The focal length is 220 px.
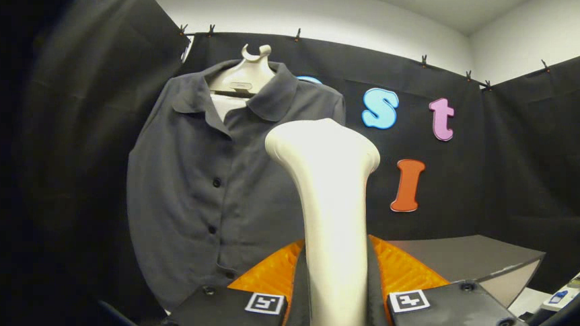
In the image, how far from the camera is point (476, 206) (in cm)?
97.7

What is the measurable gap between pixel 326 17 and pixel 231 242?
2.388m

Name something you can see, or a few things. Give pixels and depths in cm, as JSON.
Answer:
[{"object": "grey shirt", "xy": [207, 199], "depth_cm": 37.1}, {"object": "unlabelled white garment steamer", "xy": [334, 220], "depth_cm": 11.4}]

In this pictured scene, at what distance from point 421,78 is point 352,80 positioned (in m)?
0.478

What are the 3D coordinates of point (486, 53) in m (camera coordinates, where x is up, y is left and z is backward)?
(1.465, -2.178, -1.457)

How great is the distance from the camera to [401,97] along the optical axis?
3.556 feet

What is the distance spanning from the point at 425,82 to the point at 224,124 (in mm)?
1290

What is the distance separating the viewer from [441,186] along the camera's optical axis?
3.306 feet

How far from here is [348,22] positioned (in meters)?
1.772

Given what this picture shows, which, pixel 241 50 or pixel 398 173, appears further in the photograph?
pixel 241 50

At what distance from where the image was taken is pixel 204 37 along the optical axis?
125.6 centimetres

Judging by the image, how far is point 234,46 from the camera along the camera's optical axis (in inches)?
47.93

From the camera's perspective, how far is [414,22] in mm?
1786

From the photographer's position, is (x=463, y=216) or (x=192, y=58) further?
(x=192, y=58)

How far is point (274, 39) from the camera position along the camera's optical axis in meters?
1.206

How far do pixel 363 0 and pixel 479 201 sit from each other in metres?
2.735

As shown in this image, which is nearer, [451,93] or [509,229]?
[509,229]

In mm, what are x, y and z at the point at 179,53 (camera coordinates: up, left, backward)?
(796, 804, -1174)
